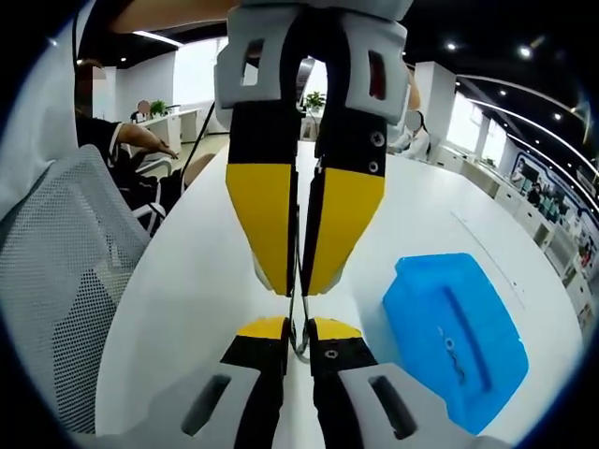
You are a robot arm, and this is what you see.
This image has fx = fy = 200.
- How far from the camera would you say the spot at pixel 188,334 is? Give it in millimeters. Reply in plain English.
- About 124 millimeters.
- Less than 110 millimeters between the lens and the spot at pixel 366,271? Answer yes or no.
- No
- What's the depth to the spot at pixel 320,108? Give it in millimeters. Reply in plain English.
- It's 2670 millimeters away.
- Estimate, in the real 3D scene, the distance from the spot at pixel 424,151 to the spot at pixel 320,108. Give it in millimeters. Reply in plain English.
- Approximately 1709 millimeters.
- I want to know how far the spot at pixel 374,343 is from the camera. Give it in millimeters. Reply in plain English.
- Roughly 139 millimeters.
